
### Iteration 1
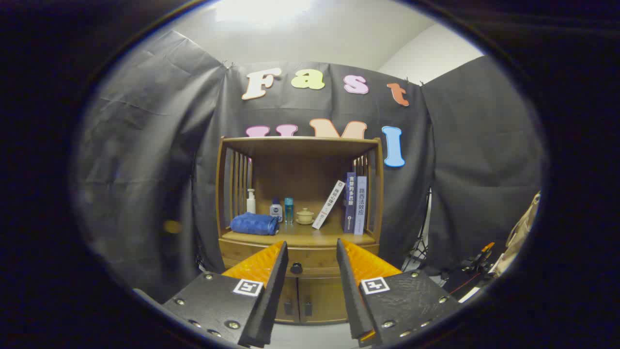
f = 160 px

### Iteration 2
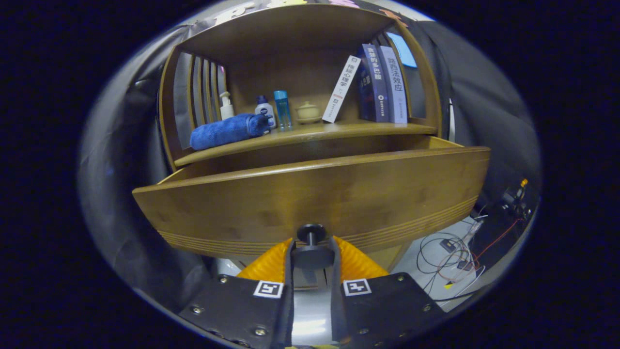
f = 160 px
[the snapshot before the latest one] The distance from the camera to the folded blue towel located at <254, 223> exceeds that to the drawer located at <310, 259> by 83 millimetres.
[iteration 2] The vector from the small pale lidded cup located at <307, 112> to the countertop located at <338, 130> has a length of 236 millimetres.
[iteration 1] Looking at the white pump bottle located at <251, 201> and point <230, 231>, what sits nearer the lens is point <230, 231>.
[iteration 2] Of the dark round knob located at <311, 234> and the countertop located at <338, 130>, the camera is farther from the countertop.
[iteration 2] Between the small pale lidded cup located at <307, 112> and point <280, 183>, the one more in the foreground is point <280, 183>.
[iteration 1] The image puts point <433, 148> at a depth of 956 millimetres.
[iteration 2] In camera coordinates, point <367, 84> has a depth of 319 millimetres.
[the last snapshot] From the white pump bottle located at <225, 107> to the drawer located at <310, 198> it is 481 millimetres.
